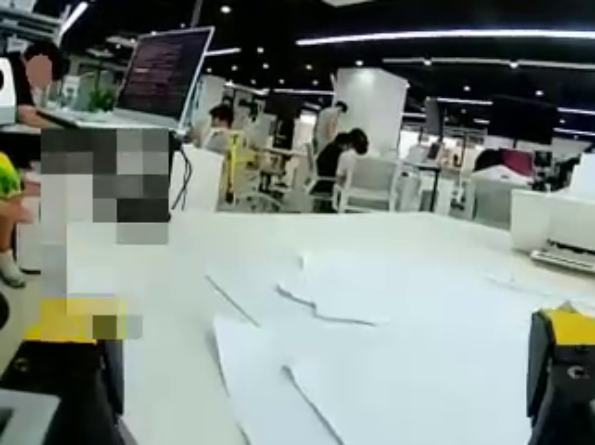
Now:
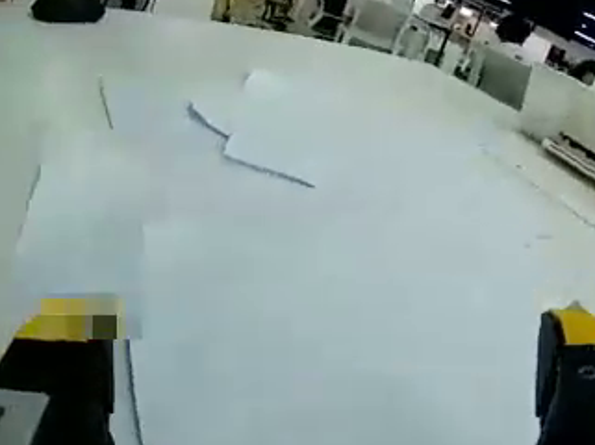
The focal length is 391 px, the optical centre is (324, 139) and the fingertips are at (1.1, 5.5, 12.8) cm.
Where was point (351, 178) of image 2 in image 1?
[400, 313]
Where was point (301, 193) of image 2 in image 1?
[375, 333]
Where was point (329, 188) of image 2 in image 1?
[391, 325]
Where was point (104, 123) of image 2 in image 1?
[233, 308]
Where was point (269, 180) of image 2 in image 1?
[353, 328]
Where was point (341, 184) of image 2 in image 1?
[399, 320]
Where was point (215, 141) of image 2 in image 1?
[307, 309]
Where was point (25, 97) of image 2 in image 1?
[166, 295]
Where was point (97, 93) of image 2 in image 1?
[213, 287]
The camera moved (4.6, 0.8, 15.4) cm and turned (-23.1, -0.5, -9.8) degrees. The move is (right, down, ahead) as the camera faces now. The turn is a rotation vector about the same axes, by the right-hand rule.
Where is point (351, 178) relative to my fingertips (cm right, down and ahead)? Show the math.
Same point in image 1: (400, 313)
Lens distortion: too large to triangulate
Depth by eye ≈ 28.0 cm
Right of the camera = (x − centre x) × depth / focal length = (351 − 324) × 28.0 / 391 = 1.9 cm
Down from the camera = (y − centre y) × depth / focal length = (178 − 139) × 28.0 / 391 = 2.8 cm
From the fingertips = (right, down, depth) − fingertips = (1.9, 2.8, 28.0) − (1.1, 5.5, 12.8) = (0.8, -2.7, 15.2) cm
Between the fingers? no
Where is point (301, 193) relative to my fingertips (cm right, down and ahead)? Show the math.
Same point in image 1: (375, 333)
Lens distortion: large, but it has little effect on this depth
Corrected for the turn = (375, 333) rotated by (23.1, 0.5, 9.8) degrees = (355, 168)
Shift in x = 355 − 301 = 54 px
Pixels from centre = 355 − 324 = 31 px
Depth = (focal length × move right − pixels from centre × move ahead) / shift = (391 × 4.6 − 31 × 15.4) / 54 = (1798.6 − 477.4) / 54 = 1321.2 / 54 = 24.5 cm
Right of the camera = (x − centre x) × depth / focal length = (301 − 324) × 24.5 / 391 = -1.4 cm
Down from the camera = (y − centre y) × depth / focal length = (193 − 139) × 24.5 / 391 = 3.4 cm
From the fingertips = (right, down, depth) − fingertips = (-1.4, 3.4, 24.5) − (1.1, 5.5, 12.8) = (-2.5, -2.1, 11.7) cm
Between the fingers? no
